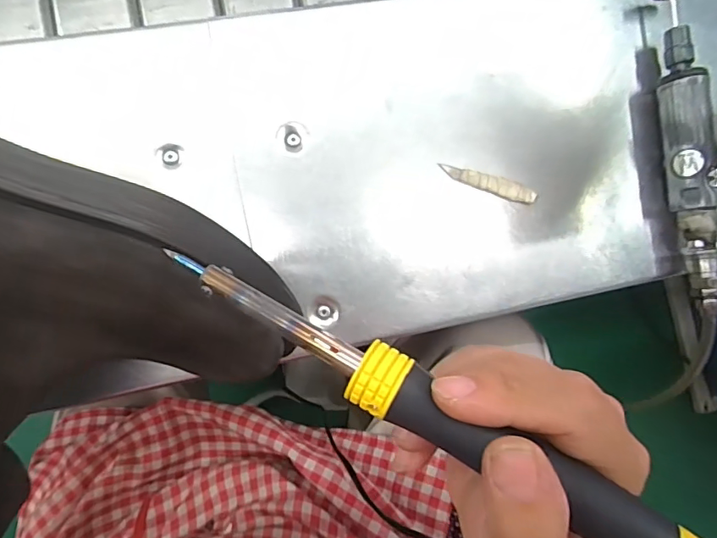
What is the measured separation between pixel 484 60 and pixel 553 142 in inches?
3.29

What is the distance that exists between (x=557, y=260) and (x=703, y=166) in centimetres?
12.0

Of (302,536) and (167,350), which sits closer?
(167,350)

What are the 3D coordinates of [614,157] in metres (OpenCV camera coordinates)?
(0.199, -0.088, 0.390)

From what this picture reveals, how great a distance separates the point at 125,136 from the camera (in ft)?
1.036

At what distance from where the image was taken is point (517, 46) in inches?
15.51

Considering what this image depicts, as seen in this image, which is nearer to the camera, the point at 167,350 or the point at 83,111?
the point at 167,350

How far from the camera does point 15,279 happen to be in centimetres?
17.1

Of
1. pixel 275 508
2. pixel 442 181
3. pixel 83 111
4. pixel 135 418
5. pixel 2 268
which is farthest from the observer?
pixel 135 418

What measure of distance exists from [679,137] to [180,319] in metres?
0.379

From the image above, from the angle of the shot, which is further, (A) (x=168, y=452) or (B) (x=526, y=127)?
(A) (x=168, y=452)

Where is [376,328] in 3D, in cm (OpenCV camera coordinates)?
(1.2, 4.2, 35.1)

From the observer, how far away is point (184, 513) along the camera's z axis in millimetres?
430

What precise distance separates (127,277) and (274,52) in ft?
0.745

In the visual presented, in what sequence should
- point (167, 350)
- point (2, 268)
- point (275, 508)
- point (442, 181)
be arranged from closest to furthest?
point (2, 268)
point (167, 350)
point (442, 181)
point (275, 508)

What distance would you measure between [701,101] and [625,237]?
0.112 m

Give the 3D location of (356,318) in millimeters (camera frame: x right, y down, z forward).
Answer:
(-2, 36, 350)

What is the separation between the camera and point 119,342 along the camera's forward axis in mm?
213

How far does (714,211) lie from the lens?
383 millimetres

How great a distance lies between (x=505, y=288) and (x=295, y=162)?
0.183m

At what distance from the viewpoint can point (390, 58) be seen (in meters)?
0.371

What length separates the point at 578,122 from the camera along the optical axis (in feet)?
1.261

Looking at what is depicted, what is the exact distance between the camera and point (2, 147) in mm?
173
